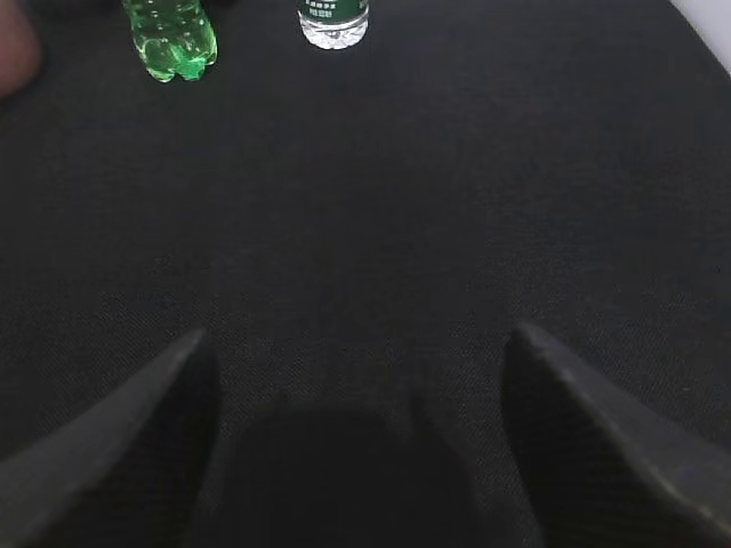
The depth of the sprite near (169, 39) is 38.3 centimetres.
The depth of the spot at (714, 280) is 30.1 centimetres.
The depth of the spot at (112, 123) is 39.2 centimetres.
The depth of the spot at (388, 476) is 24.8 centimetres.
The depth of the spot at (282, 425) is 26.4 centimetres.
